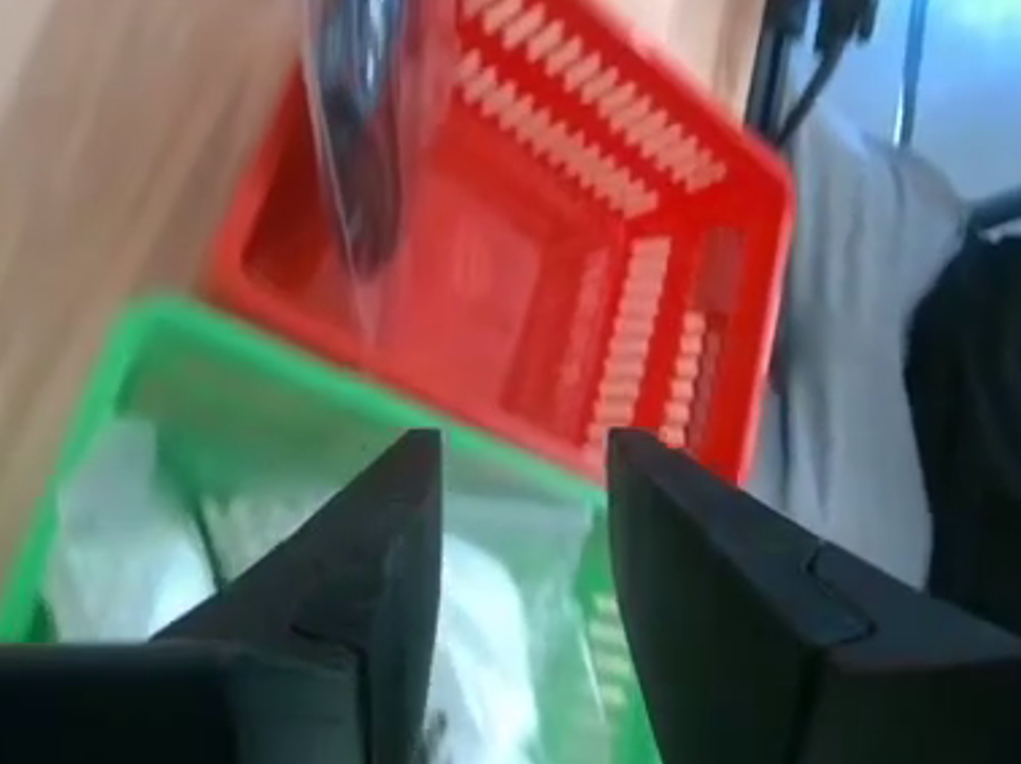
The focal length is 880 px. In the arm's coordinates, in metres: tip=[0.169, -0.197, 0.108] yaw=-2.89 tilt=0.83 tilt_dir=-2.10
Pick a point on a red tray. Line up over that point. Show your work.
Red tray: pixel (668, 174)
Spot straight below the gripper: (251, 481)
Error right in the image ≈ 0.129 m
Error up in the image ≈ 0.093 m
Image right, in the arm's axes = (cos(yaw), sin(yaw)) = (cos(-2.89), sin(-2.89)) = (-0.969, -0.249)
Image up, in the arm's axes = (-sin(yaw), cos(yaw)) = (0.249, -0.969)
Move = error right · image right + error up · image up = 0.129 · (-0.969, -0.249) + 0.093 · (0.249, -0.969) = (-0.102, -0.122) m
Target = tip + move = (0.169, -0.197) + (-0.102, -0.122) = (0.067, -0.319) m
Distance to move = √((-0.102)² + (-0.122)²) = 0.159 m
Lined up before the move (within 0.02 m)? 0.159 ≥ 0.02, so no
